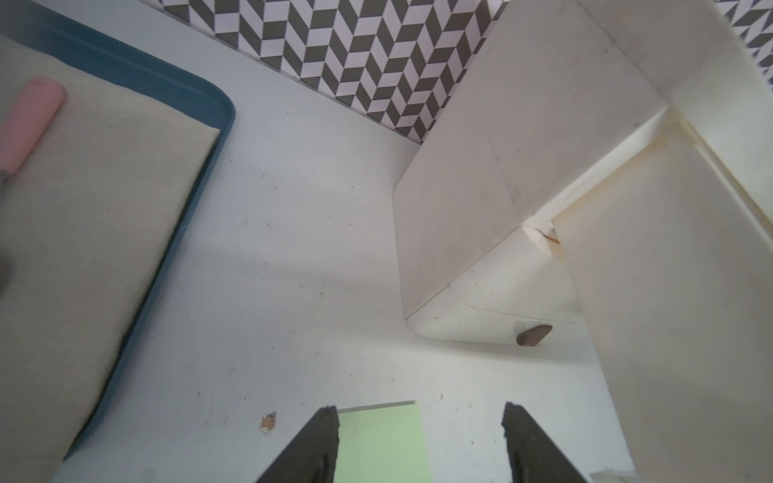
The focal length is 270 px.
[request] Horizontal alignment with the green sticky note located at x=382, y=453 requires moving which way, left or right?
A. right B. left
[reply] B
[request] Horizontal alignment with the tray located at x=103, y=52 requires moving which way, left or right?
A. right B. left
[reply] B
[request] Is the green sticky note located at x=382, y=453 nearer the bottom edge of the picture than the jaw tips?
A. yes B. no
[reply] A
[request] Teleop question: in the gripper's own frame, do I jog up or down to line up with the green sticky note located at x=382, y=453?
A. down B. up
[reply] A
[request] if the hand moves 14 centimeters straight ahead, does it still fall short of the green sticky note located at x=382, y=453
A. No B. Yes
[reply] A
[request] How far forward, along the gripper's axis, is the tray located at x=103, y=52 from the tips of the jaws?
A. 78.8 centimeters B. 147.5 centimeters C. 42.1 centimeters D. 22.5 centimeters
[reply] D
